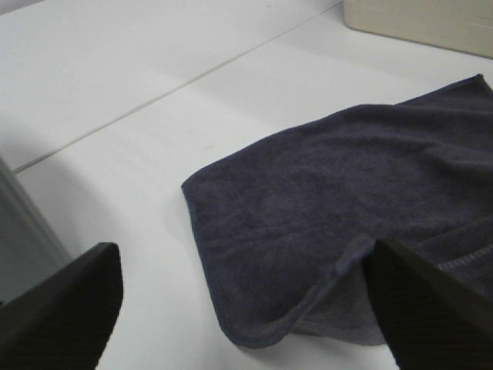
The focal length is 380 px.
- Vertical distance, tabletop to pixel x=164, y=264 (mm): 0
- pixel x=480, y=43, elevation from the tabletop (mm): 20
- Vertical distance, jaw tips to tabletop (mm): 146
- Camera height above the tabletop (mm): 250
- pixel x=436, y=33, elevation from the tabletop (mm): 21
